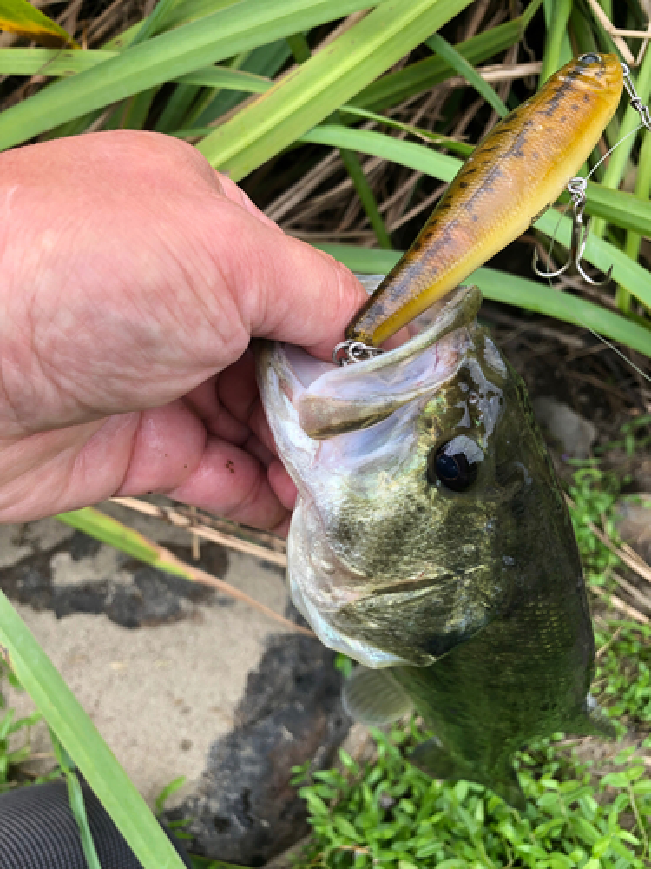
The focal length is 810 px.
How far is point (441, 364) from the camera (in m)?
0.23
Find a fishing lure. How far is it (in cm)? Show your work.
Pixel: (493, 197)
Endpoints: (344, 360), (618, 61)
Size in pixels = sqrt((618 - 344)**2 + (360 - 61)**2) = 406 px
Physical size ~ 10.5 cm
Distance = focal length * physical size / size in pixels = 810 * 10.5 / 406 = 20.9 cm
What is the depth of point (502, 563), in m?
0.26
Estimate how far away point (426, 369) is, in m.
0.23
